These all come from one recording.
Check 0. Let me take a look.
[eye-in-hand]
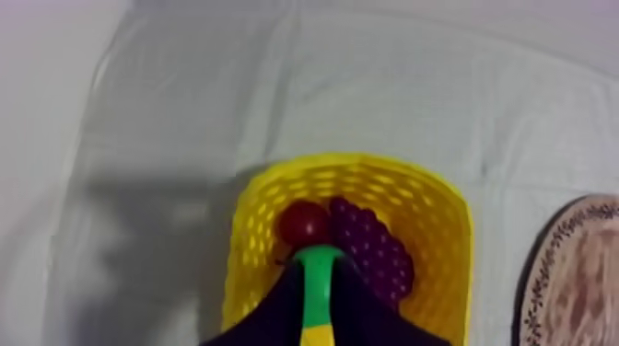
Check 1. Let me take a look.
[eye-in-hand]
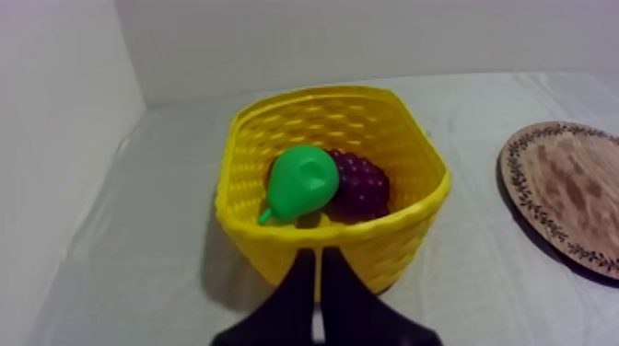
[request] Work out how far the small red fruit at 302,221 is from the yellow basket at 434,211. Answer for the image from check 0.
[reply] 0.122 m
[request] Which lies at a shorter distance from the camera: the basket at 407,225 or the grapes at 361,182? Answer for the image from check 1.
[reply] the basket
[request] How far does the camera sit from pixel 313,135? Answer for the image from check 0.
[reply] 0.405 m
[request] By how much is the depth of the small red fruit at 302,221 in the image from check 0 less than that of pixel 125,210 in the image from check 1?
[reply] 0.140 m
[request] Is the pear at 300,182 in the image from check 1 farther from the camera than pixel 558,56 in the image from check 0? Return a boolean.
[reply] false
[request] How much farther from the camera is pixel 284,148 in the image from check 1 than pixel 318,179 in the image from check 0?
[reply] 0.123 m
